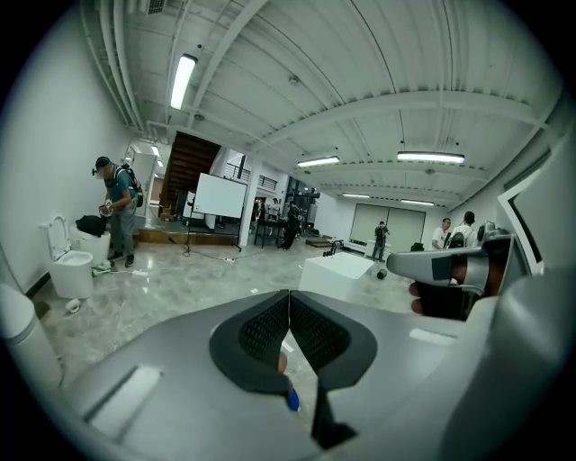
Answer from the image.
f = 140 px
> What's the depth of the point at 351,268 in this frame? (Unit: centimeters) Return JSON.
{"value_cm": 171.3}
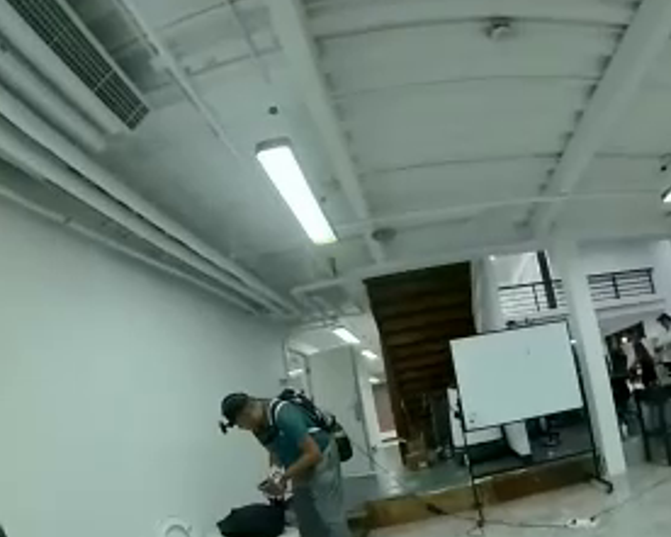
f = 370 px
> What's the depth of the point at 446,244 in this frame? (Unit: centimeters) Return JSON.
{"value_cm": 388.6}
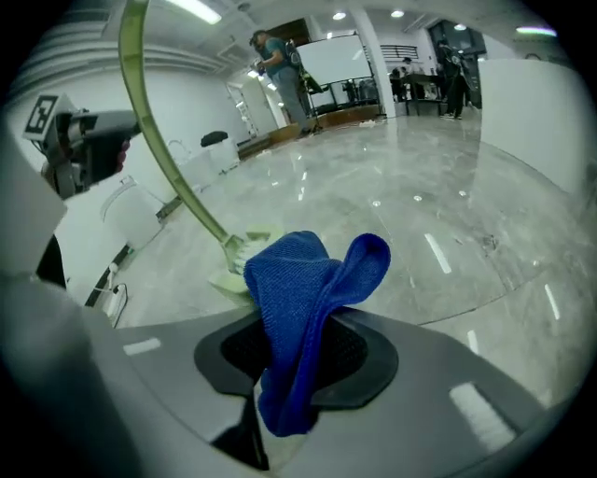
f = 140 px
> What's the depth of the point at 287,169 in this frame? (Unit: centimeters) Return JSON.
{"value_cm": 74.8}
